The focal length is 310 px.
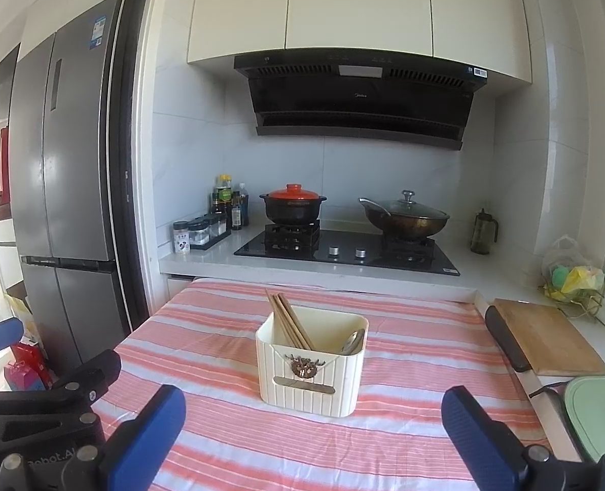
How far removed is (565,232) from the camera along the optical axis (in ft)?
2.547

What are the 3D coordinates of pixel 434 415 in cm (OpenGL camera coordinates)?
(21.9, -27.3, -42.3)

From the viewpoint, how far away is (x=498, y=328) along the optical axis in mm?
616

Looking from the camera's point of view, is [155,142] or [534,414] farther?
[155,142]

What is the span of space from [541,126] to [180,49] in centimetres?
128.4

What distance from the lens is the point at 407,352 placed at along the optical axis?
59.9 centimetres

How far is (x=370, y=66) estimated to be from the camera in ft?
3.098

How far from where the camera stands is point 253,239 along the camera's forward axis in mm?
1219

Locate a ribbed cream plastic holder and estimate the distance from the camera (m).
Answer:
(311, 368), 0.417 m

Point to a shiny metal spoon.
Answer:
(354,342)

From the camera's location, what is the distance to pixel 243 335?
0.660 meters

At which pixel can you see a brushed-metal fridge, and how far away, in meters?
(69, 187), 0.942 meters

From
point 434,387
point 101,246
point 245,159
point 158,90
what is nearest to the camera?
point 434,387

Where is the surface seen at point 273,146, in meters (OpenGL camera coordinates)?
(-0.135, 0.469, -1.409)

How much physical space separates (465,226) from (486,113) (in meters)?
0.558

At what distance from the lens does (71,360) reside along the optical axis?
122.0 cm

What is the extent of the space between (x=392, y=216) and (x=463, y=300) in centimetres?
35.6

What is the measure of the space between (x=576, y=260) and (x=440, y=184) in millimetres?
720

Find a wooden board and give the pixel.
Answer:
(548, 337)

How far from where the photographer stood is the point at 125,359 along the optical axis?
1.789ft

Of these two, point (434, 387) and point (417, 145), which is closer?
point (434, 387)
